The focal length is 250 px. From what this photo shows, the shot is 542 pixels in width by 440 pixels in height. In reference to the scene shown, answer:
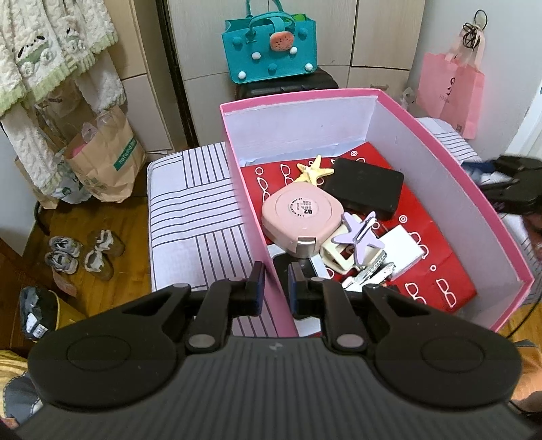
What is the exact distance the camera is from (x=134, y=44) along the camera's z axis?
0.77 m

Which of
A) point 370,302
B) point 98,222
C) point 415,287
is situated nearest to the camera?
point 370,302

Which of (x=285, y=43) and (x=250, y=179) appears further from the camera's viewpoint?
(x=285, y=43)

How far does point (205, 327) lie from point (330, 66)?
1128mm

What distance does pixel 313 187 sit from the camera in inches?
10.72

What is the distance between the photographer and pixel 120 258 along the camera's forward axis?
3.234 ft

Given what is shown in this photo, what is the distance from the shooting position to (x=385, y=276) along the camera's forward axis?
21.3 cm

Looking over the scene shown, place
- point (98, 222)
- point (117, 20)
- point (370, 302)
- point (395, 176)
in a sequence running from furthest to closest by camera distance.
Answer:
point (98, 222) > point (117, 20) > point (395, 176) > point (370, 302)

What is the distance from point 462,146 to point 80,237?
5.091 feet

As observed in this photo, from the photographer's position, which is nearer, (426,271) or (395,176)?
(426,271)

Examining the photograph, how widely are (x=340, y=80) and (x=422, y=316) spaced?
116.2 cm

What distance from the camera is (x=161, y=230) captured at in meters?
0.29

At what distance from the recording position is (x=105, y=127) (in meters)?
0.80

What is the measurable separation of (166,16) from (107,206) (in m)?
0.98

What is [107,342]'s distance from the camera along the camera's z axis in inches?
2.01

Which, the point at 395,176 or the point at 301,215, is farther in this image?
the point at 395,176

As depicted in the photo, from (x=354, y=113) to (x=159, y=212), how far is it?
28.7 cm

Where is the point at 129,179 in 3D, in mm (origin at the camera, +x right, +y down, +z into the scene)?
(-616, -132, 954)

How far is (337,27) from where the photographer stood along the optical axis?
0.80 metres

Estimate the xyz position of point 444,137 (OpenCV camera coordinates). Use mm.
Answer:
(351, -149, 421)

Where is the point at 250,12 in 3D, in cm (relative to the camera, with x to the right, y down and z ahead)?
(-8.4, -70.3, 69.5)

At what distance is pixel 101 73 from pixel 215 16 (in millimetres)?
523

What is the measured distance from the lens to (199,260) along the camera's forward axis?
264mm
